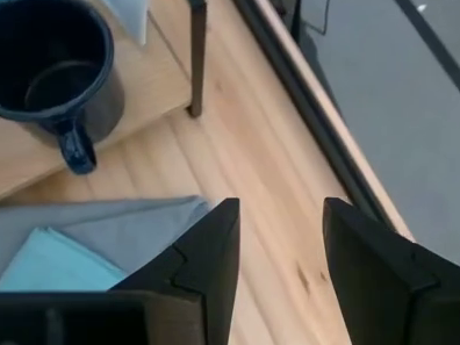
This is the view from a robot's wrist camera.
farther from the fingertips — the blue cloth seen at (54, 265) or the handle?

The blue cloth.

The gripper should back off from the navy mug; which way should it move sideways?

Right.

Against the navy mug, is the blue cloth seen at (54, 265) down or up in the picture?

Down.

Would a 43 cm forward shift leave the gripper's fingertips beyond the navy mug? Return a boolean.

True

